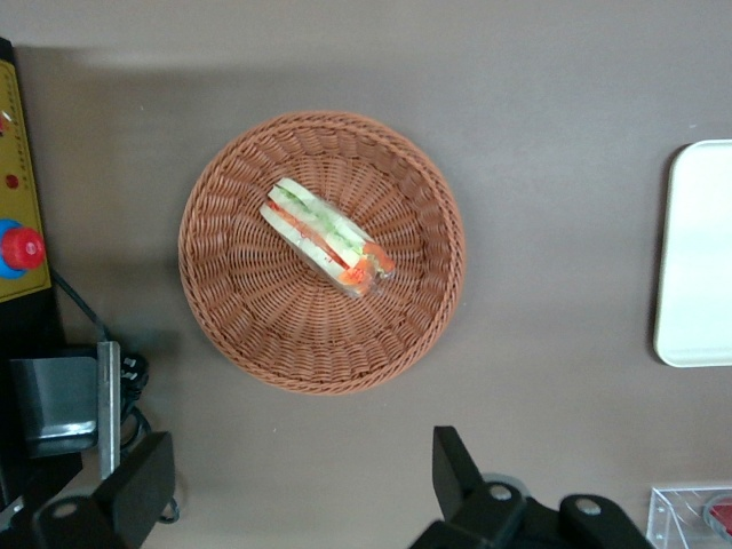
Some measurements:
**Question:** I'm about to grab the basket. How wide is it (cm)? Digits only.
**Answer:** 29.2

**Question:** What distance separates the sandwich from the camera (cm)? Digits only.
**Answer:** 39.7

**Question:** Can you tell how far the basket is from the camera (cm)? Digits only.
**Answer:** 49.6

